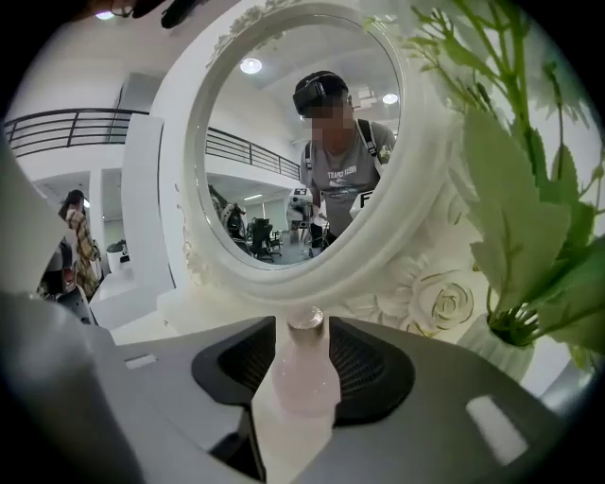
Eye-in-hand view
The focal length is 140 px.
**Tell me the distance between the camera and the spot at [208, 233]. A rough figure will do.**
30 cm

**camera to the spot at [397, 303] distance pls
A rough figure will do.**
13 cm

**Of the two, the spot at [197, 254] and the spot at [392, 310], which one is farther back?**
the spot at [197, 254]

